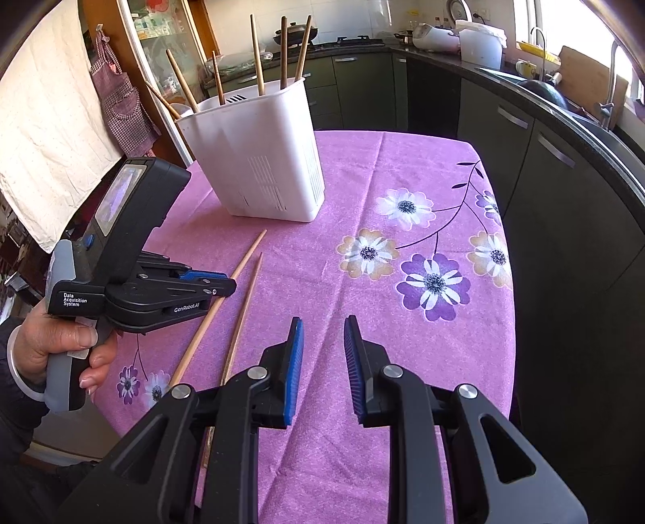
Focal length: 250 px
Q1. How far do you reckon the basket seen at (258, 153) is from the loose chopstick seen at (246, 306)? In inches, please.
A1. 5.9 inches

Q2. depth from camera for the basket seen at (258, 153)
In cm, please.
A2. 21.9 centimeters

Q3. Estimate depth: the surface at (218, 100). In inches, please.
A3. 9.1 inches

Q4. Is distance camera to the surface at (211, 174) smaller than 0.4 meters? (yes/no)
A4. Yes

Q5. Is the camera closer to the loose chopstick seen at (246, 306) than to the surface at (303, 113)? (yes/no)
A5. No

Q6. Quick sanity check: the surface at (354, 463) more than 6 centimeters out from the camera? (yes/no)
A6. Yes

